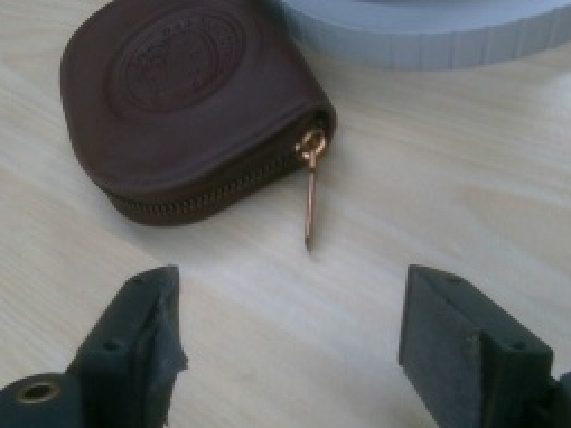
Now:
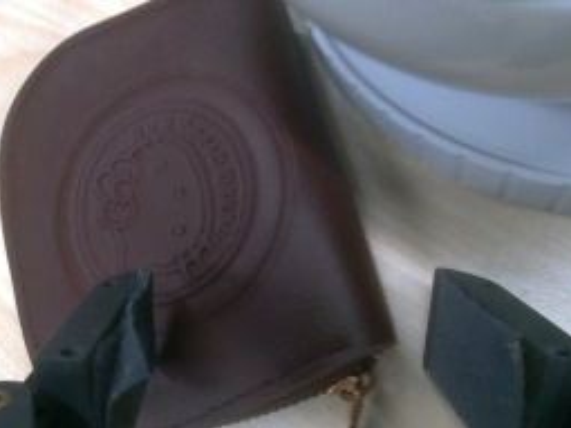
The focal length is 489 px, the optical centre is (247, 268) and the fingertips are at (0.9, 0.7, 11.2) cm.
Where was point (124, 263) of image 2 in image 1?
[156, 95]
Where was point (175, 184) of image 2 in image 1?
[192, 50]
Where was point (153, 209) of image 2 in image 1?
[176, 64]
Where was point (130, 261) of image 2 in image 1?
[161, 92]
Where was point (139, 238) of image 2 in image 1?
[167, 79]
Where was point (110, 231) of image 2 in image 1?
[145, 80]
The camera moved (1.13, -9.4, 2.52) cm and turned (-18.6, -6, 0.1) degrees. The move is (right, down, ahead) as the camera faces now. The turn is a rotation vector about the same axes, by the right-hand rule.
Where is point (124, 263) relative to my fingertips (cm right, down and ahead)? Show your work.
Same point in image 1: (156, 95)
Lens distortion: small
Corrected for the turn = (156, 95) rotated by (18.6, 6, -0.1) degrees = (196, -110)
Parallax in y = -110 - 263 = -373 px
Pixels from centre = -110 - 268 = -378 px
Depth = (focal length * move down - pixels from centre * move ahead) / parallax = (489 * (-9.4) - (-378) * 2.52) / (-373) = (-4596.6 - (-952.56)) / (-373) = -3644.04 / (-373) = 9.8 cm
Right of the camera = (x - centre x) * depth / focal length = (124 - 247) * 9.8 / 489 = -2.5 cm
Down from the camera = (y - centre y) * depth / focal length = (263 - 268) * 9.8 / 489 = -0.1 cm
Offset = (right, down, depth) - fingertips = (-2.5, -0.1, 9.8) - (0.9, 0.7, 11.2) = (-3.4, -0.8, -1.4) cm
Between the fingers? maybe
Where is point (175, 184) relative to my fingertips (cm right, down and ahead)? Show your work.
Same point in image 1: (192, 50)
Lens distortion: small
Corrected for the turn = (192, 50) rotated by (18.6, 6, -0.1) degrees = (236, -179)
Parallax in y = -179 - 184 = -363 px
Pixels from centre = -179 - 268 = -447 px
Depth = (focal length * move down - pixels from centre * move ahead) / parallax = (489 * (-9.4) - (-447) * 2.52) / (-363) = (-4596.6 - (-1126.44)) / (-363) = -3470.16 / (-363) = 9.6 cm
Right of the camera = (x - centre x) * depth / focal length = (175 - 247) * 9.6 / 489 = -1.4 cm
Down from the camera = (y - centre y) * depth / focal length = (184 - 268) * 9.6 / 489 = -1.6 cm
Offset = (right, down, depth) - fingertips = (-1.4, -1.6, 9.6) - (0.9, 0.7, 11.2) = (-2.3, -2.3, -1.6) cm
Between the fingers? no
